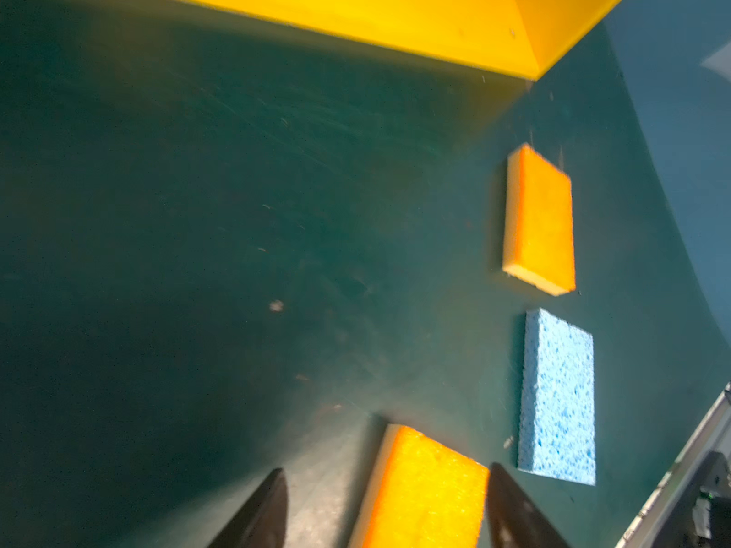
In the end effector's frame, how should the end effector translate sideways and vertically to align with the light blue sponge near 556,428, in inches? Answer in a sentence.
To line the gripper up with the light blue sponge near 556,428 in its own frame, it should move 5.2 inches to the right and 3.9 inches down.
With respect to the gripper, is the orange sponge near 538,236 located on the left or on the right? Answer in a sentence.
The side of the gripper that the orange sponge near 538,236 is on is the right.
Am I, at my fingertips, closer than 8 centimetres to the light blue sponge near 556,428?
no
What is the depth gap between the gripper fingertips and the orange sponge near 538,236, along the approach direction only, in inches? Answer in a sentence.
Counting only the direction the gripper points, the orange sponge near 538,236 is ahead of the jaw tips by 7.5 inches.
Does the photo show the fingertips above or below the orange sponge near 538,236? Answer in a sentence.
In the photo, the fingertips are below the orange sponge near 538,236.
